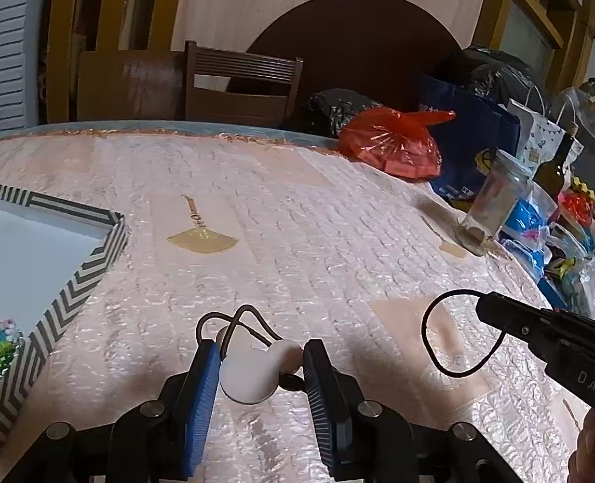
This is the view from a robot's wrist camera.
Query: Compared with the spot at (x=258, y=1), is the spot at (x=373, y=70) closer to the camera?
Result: no
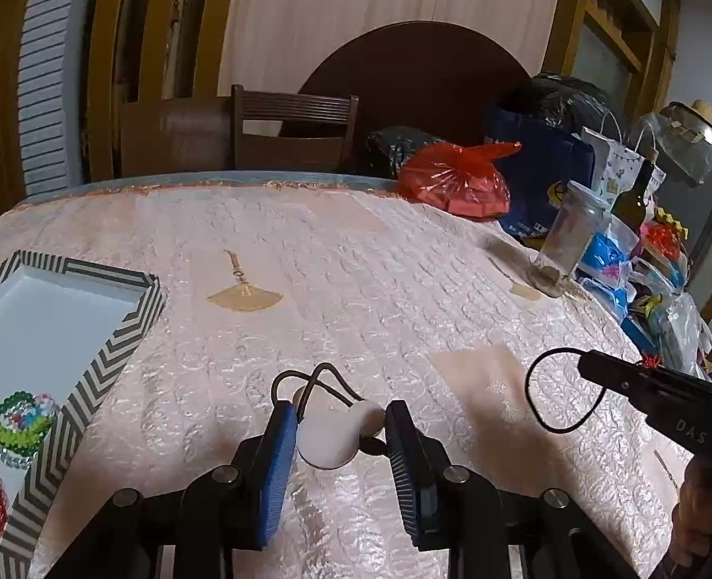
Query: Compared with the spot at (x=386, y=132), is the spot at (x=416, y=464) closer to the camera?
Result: yes
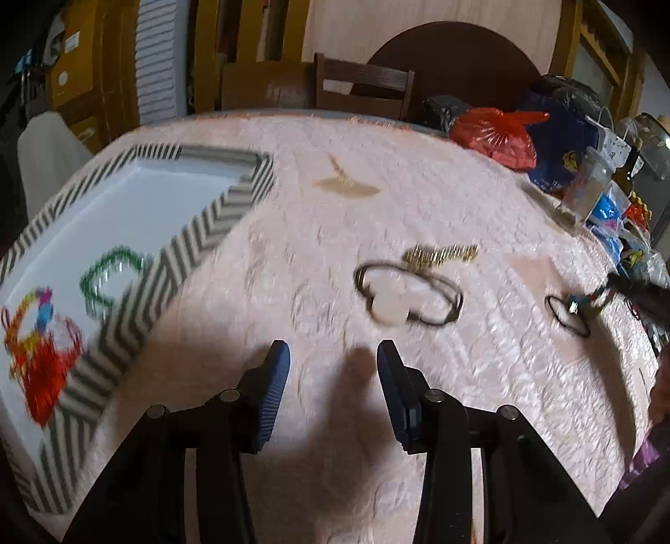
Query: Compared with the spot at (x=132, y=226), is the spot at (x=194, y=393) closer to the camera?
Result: yes
